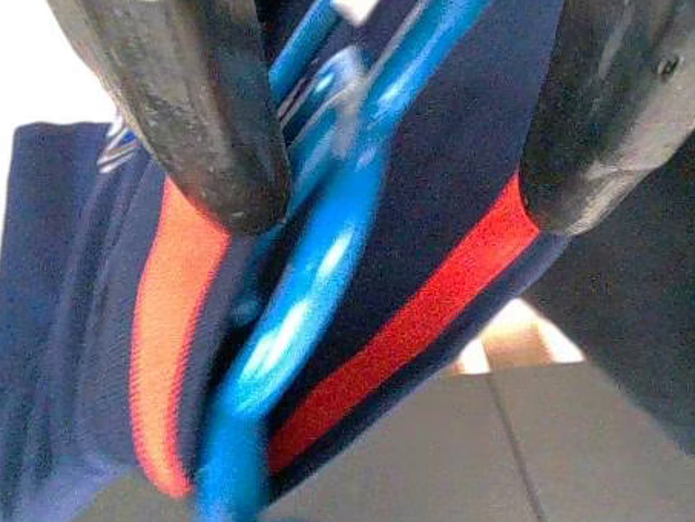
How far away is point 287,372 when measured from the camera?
0.313 ft

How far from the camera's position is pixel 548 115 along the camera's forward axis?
0.084 m

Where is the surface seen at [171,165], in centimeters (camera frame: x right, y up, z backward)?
(-2.2, 1.2, -7.7)

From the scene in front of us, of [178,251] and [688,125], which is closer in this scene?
[688,125]

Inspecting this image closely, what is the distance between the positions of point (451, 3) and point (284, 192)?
0.126ft

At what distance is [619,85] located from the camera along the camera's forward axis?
6.5cm

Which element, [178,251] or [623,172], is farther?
[178,251]

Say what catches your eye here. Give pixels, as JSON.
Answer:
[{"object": "blue hanger", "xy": [315, 307]}]

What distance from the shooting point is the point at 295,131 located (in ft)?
0.344

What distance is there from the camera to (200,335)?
9.8cm

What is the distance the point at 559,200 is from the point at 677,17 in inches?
1.40

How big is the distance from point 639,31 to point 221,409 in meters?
0.078

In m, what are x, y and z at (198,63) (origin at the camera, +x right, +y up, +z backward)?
(-0.015, 0.020, -0.063)

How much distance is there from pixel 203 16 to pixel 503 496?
0.902m

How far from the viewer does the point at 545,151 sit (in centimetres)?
8.7

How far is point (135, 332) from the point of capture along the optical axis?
108 millimetres

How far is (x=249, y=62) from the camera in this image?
7.0cm
